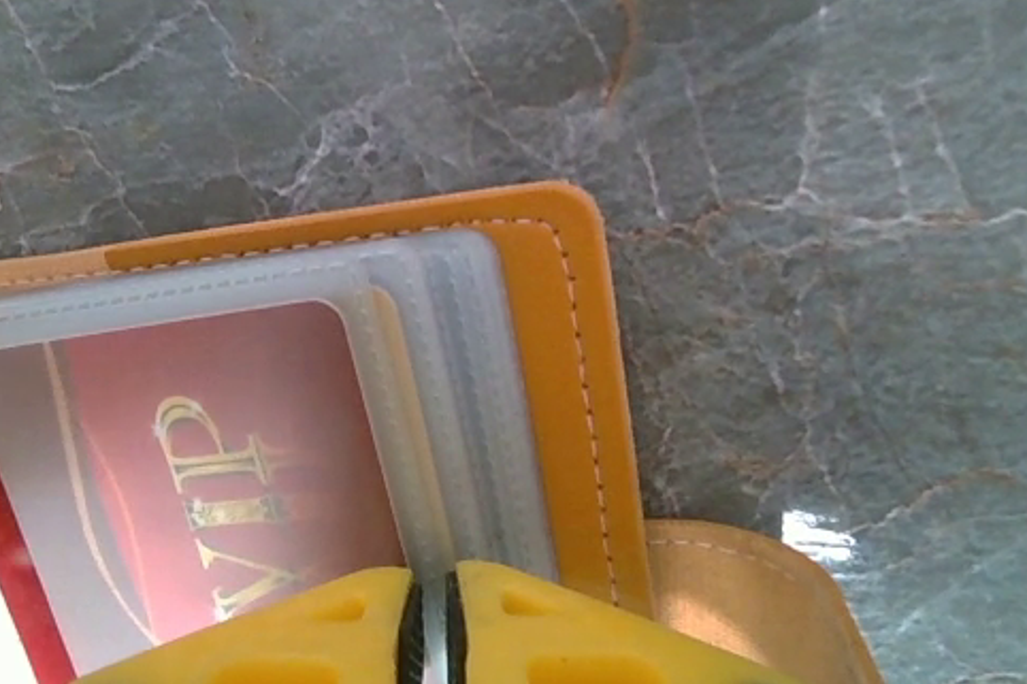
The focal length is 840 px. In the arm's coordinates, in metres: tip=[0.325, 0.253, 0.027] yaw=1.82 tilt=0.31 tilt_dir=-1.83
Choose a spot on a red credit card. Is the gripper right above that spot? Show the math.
Red credit card: pixel (165, 478)
Spot straight below the gripper: (437, 595)
Gap right in the image ~ -0.032 m
Gap up in the image ~ 0.011 m
Image right, in the arm's axes = (cos(yaw), sin(yaw)) = (cos(1.82), sin(1.82)) = (-0.247, 0.969)
Image up, in the arm's axes = (-sin(yaw), cos(yaw)) = (-0.969, -0.247)
Move = gap right * image right + gap up * image up = -0.032 * (-0.247, 0.969) + 0.011 * (-0.969, -0.247) = (-0.003, -0.034) m
New position = tip + move = (0.325, 0.253) + (-0.003, -0.034) = (0.322, 0.219) m
Distance to move = sqrt((-0.003)**2 + (-0.034)**2) = 0.034 m
Lined up (within 0.02 m)? 0.034 >= 0.02, so no
